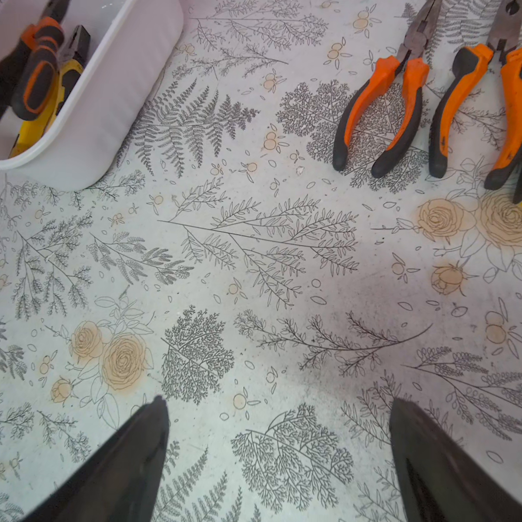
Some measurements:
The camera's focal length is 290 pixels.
Q1. If this photo were printed on thin paper, held up to a light and viewed from the back, on which side would the white storage box located at <134, 29> be: left or right?
A1. right

Q2. When laying out callouts, which side of the orange-handled pliers located at <389, 66>, right or left, is nearer the gripper?
A2. left

